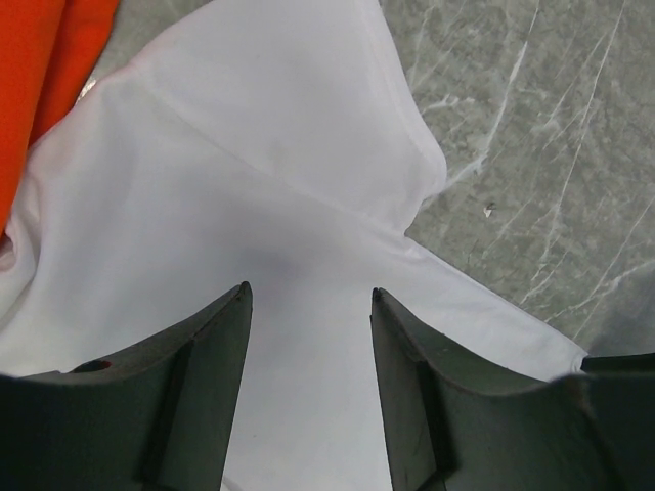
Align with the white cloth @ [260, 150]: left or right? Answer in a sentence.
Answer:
Relative to the gripper, the white cloth is on the left.
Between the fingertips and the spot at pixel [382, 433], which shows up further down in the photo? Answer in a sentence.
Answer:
The spot at pixel [382, 433] is further down in the photo.
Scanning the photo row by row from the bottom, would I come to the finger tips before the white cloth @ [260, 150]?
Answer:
Yes.
